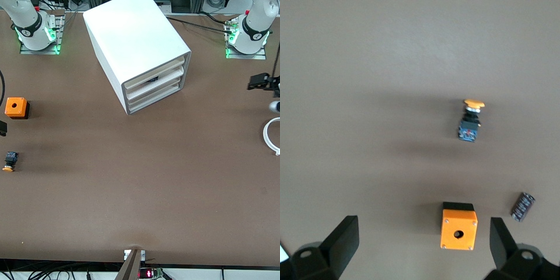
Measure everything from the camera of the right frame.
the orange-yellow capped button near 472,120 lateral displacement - 7 cm right
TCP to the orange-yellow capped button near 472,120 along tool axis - 29 cm
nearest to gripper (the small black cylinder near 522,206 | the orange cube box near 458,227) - the orange cube box
